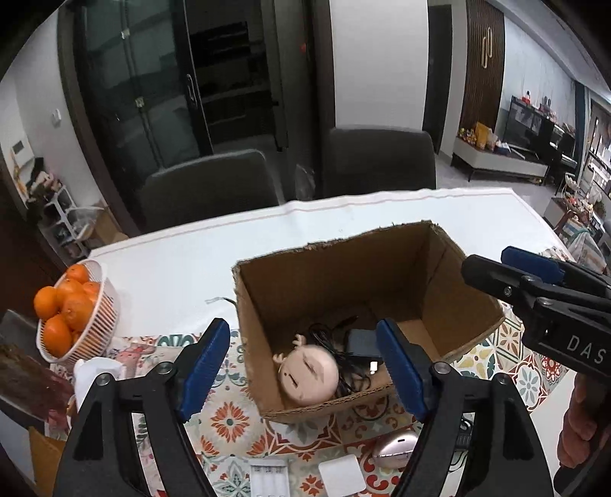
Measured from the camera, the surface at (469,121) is 179.6 cm away.
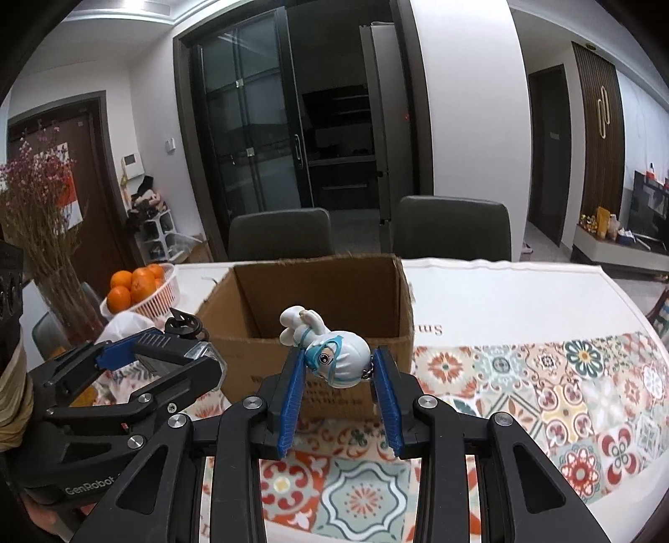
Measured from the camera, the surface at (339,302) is 36.1 cm away.
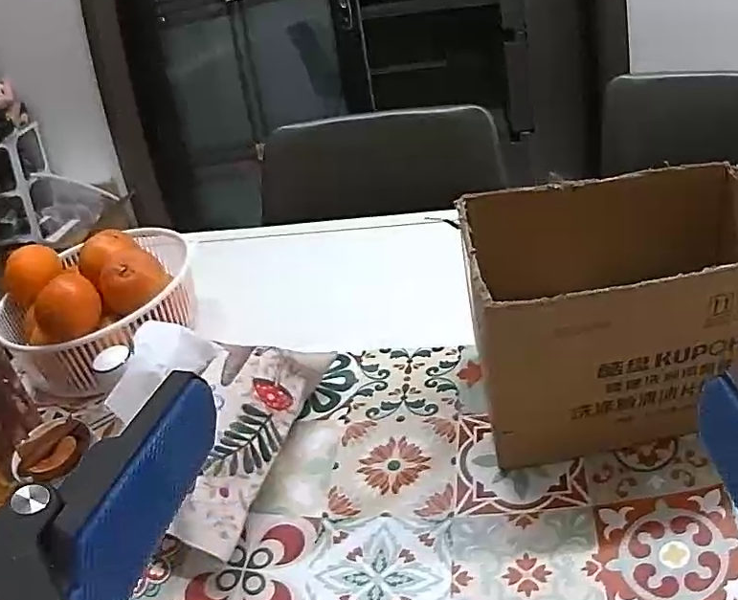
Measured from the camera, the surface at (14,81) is 165.1 cm away.
